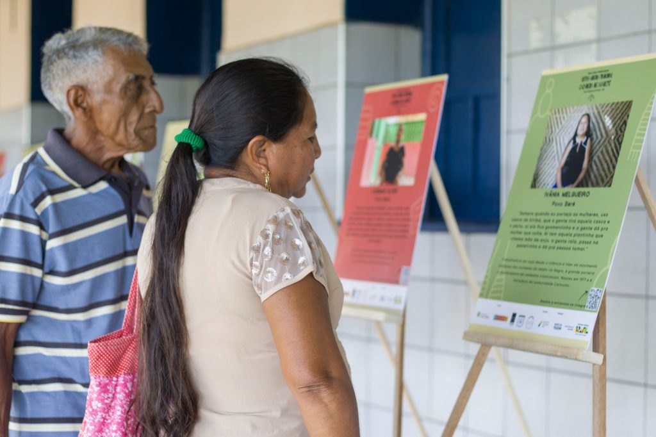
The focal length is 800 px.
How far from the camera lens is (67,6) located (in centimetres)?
634

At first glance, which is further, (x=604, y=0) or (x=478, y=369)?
(x=604, y=0)

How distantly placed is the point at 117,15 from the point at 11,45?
154 centimetres

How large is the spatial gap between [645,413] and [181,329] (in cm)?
191

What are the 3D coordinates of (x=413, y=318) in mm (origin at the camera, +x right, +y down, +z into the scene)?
(374, 435, 3500)

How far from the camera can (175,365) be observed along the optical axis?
1.36 meters

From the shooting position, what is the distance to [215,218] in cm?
132

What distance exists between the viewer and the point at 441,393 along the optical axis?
11.1 ft

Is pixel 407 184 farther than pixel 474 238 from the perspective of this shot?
No

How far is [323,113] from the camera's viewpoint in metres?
3.83

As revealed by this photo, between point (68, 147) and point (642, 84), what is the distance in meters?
1.43

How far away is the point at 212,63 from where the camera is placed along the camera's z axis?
16.5 feet

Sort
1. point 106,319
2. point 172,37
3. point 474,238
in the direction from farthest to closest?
1. point 172,37
2. point 474,238
3. point 106,319

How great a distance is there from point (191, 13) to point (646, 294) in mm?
3600

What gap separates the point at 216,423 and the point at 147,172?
12.9 ft

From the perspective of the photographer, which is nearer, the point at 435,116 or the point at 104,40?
the point at 104,40

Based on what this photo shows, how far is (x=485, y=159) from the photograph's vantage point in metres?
3.50

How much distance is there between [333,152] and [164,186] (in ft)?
7.86

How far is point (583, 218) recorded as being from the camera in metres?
1.97

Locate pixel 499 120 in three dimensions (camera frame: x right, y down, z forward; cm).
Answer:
(74, -42, 344)

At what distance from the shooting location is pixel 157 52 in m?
5.16

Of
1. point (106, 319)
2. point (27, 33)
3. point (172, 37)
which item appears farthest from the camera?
point (27, 33)

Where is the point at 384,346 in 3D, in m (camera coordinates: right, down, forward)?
(0.22, 0.50, 3.14)
